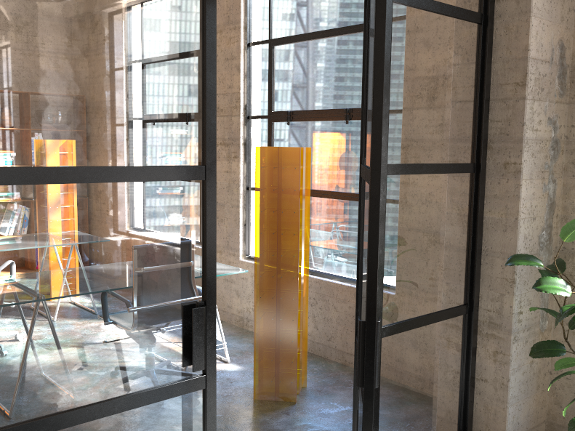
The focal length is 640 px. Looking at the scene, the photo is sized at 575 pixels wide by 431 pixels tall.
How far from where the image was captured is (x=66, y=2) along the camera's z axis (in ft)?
6.24

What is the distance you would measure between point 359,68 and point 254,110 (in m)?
1.26

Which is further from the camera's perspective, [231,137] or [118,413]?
[231,137]

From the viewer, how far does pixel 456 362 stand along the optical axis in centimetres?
342

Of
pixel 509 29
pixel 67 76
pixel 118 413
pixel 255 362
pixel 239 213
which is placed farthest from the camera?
pixel 239 213

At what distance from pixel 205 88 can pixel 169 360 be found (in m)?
0.95

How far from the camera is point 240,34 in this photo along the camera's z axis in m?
5.61

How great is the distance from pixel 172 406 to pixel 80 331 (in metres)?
0.47

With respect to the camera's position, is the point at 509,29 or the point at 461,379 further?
the point at 461,379

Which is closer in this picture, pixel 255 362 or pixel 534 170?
pixel 534 170

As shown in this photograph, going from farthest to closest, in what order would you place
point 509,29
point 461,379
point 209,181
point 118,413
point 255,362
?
point 255,362 > point 461,379 > point 509,29 > point 209,181 > point 118,413

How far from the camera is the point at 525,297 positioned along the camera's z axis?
336 centimetres

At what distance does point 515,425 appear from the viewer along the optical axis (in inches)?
135

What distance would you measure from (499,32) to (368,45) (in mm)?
1113

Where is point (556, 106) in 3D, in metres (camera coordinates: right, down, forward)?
(1.43, -0.58, 3.39)

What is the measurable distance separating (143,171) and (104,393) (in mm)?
726

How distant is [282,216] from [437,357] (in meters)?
1.32

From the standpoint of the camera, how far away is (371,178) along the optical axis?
201cm

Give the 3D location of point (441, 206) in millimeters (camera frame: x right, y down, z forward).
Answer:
(770, -43, 3199)

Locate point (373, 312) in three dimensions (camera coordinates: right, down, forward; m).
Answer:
(0.27, 0.31, 2.05)

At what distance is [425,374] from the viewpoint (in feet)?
10.6

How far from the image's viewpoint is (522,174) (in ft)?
10.6

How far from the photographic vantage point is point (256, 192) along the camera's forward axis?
4.05m
